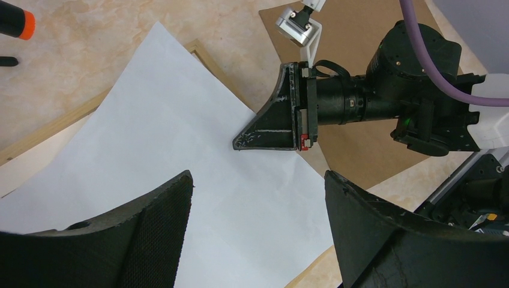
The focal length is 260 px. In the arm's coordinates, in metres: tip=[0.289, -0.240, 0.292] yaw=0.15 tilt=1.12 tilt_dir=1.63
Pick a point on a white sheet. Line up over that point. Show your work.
White sheet: at (167, 121)
Where the gripper would land: (230, 196)
Offset right in the picture ≈ -0.100 m
Offset up in the picture ≈ 0.119 m
Picture right, in the arm's axes = (cos(yaw), sin(yaw)) = (cos(0.15), sin(0.15)) = (0.989, 0.149)
Picture up, in the arm's axes = (-sin(yaw), cos(yaw)) = (-0.149, 0.989)
Move = offset right * picture right + offset up * picture up = -0.100 * (0.989, 0.149) + 0.119 * (-0.149, 0.989) = (-0.117, 0.103) m
New position = tip + move = (0.289, -0.240) + (-0.117, 0.103) = (0.172, -0.137) m
Distance to move = sqrt((-0.117)^2 + 0.103^2) = 0.156 m
Lined up before moving (within 0.02 m)? 0.156 >= 0.02, so no
